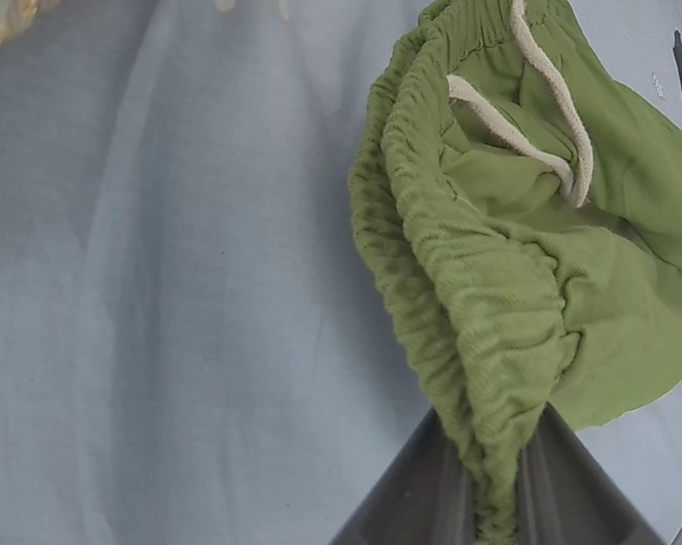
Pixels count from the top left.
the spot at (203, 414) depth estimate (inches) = 4.7
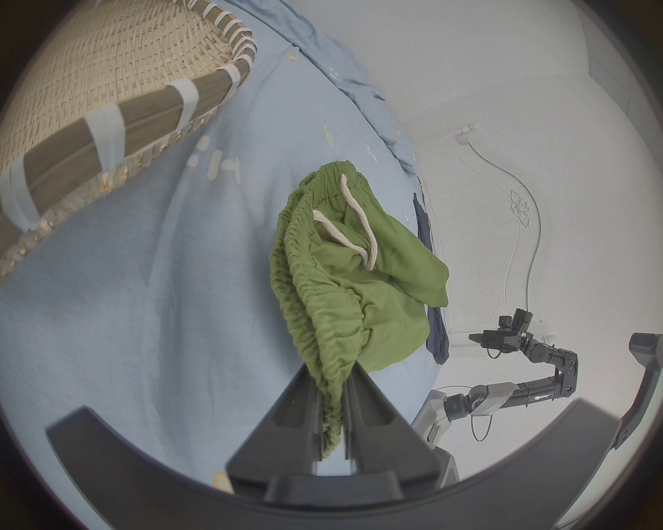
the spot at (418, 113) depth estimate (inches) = 49.4
